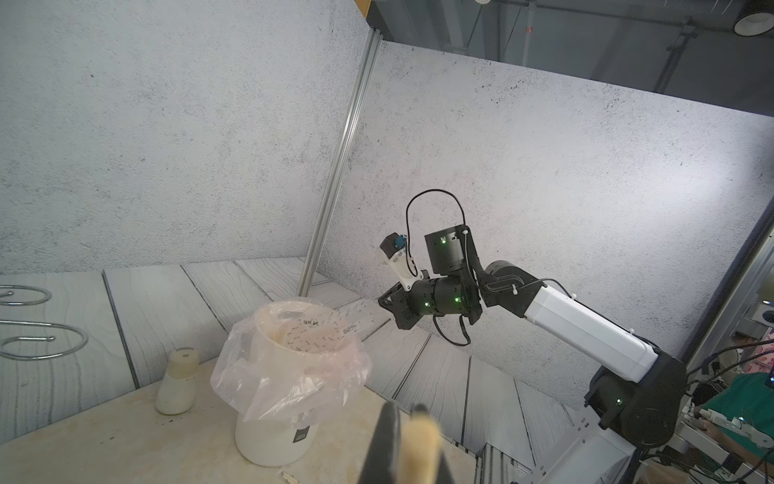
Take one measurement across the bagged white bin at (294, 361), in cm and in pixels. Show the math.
Physical size ≈ 21.1 cm
Edges: (231, 329), (329, 414)
Apparent size = √((329 − 231)² + (414 − 329)²) = 130 px
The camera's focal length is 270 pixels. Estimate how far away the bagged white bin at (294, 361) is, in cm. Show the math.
Depth = focal length × physical size / apparent size = 270 × 21.1 / 130 = 43.8 cm
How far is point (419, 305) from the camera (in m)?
0.430
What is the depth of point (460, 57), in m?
0.727
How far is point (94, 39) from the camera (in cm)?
36.3
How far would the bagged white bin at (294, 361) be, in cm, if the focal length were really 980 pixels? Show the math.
Depth = focal length × physical size / apparent size = 980 × 21.1 / 130 = 159.1 cm
